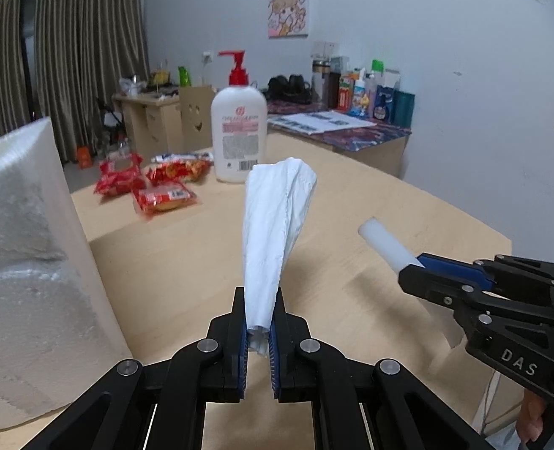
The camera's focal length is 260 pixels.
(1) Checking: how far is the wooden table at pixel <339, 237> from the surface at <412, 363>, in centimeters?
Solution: Roughly 16.3 cm
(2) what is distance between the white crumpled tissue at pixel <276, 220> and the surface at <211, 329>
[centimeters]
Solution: Roughly 6.4 cm
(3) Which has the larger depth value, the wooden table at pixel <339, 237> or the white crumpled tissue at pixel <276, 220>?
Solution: The wooden table
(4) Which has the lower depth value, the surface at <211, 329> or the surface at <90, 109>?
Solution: The surface at <211, 329>
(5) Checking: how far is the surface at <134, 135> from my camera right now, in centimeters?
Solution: Roughly 201.5 cm
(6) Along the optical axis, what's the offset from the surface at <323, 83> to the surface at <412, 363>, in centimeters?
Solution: Roughly -81.7 cm
